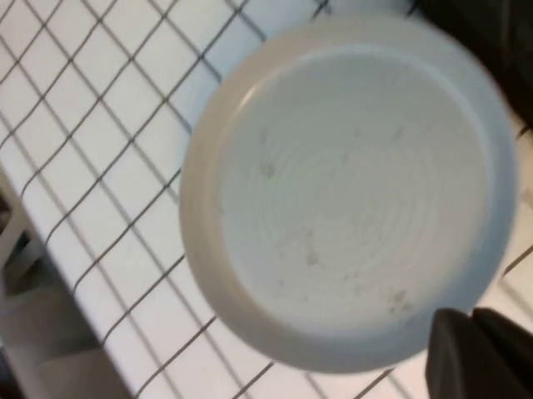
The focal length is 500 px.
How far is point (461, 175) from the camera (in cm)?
29.9
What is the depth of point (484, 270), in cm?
28.8
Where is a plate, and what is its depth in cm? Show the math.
Location: (350, 182)
Opposite edges: (332, 16), (364, 371)
Apparent size = sqrt((364 - 332)**2 + (371 - 16)**2) = 356 px
Physical size ~ 21.9 cm
Distance from the camera = focal length * physical size / apparent size = 500 * 21.9 / 356 = 30.8 cm
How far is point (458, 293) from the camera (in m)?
0.294
